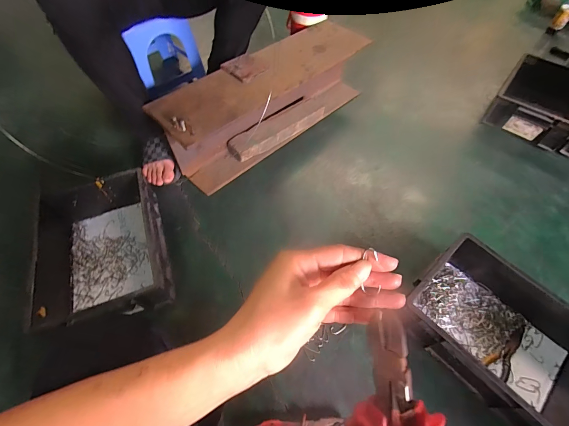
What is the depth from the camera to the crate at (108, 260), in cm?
67.9
